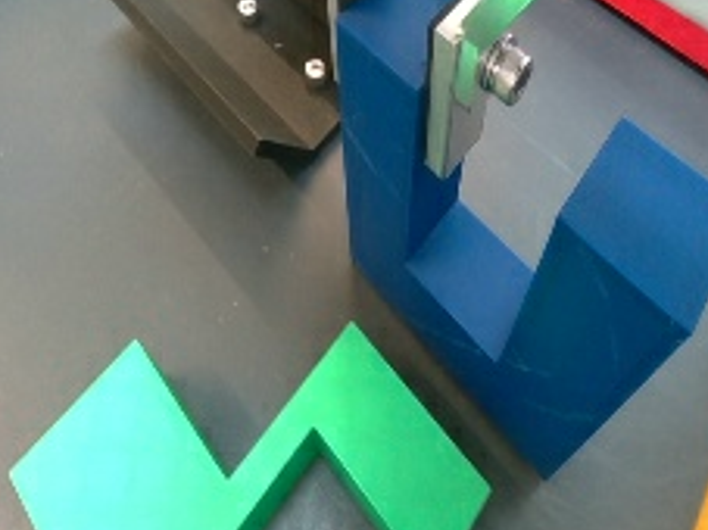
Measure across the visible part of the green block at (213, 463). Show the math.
Actual size ~ 13.8 cm
Edges: (17, 466), (466, 460)
Size in the image = sqrt((466 - 17)**2 + (466 - 460)**2) = 449 px
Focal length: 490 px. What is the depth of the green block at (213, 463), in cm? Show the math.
Distance = focal length * actual size / size in the image = 490 * 13.8 / 449 = 15.1 cm
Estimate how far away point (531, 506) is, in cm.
17.6
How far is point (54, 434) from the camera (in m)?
0.15
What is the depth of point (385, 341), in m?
0.20
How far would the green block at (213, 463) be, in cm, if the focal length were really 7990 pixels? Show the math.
Distance = focal length * actual size / size in the image = 7990 * 13.8 / 449 = 245.6 cm
